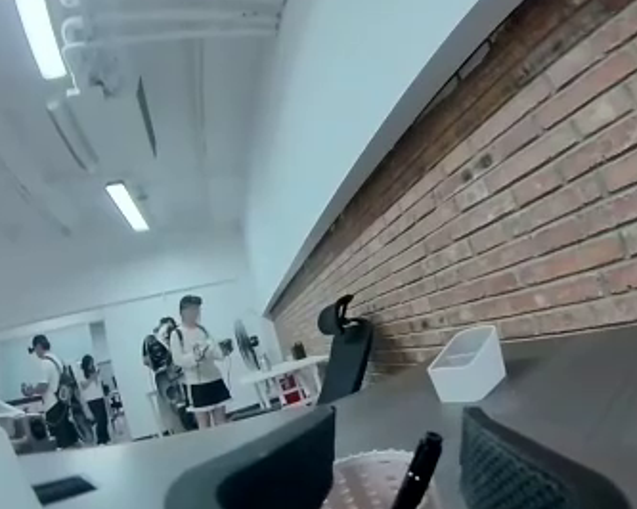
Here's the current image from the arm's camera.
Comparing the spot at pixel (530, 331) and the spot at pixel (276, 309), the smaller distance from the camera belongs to the spot at pixel (530, 331).
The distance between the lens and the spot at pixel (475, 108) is 0.6 metres.
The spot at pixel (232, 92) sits 2.5 metres from the camera.
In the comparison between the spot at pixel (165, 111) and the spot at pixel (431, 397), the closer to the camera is the spot at pixel (431, 397).
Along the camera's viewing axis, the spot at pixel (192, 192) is 4.2 metres out.
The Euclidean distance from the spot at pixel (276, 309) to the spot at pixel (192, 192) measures 2.1 metres.
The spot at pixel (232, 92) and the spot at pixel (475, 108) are 2.5 metres apart.
